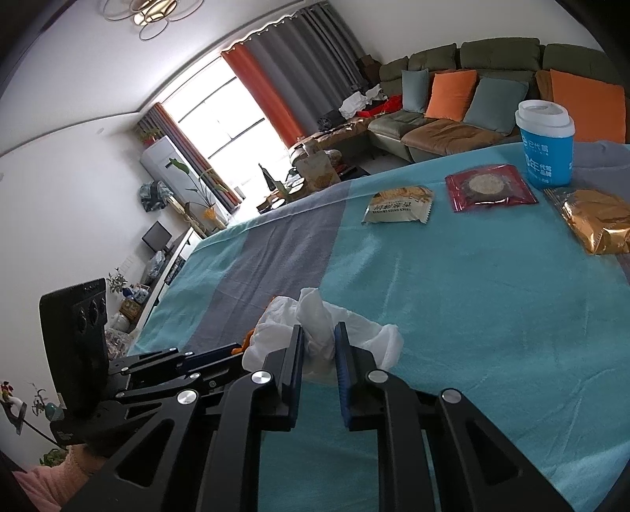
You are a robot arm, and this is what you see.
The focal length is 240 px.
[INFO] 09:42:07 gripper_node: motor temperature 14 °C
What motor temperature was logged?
14 °C
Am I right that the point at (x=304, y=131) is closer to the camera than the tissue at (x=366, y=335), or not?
No.
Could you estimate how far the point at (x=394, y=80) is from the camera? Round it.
The point at (x=394, y=80) sits about 173 cm away.
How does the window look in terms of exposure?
Very bright and overexposed.
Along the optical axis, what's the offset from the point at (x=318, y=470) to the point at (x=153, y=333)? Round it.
22 cm behind.
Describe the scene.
A black two-fingered gripper is at a crumpled white tissue over a surface covered with a teal and grey cloth. Wrapped snacks and a lidded paper cup sit further back on the cloth. Behind is a living room with a sofa, cushions, curtains and a bright window.
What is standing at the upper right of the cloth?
It is a blue paper cup with a white lid.
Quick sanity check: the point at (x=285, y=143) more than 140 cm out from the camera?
Yes.
